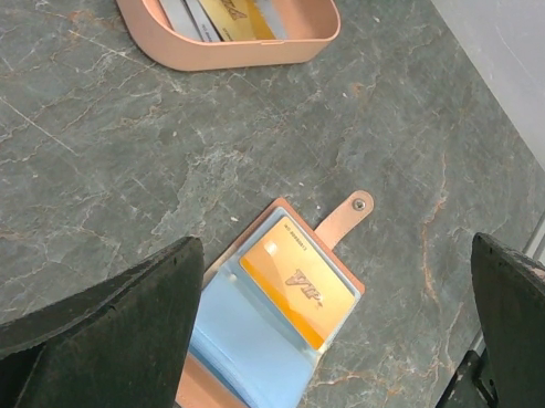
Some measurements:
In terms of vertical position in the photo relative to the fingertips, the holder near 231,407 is further down.
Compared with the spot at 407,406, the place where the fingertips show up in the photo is higher.
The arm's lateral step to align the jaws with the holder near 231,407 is 6.3 cm left.
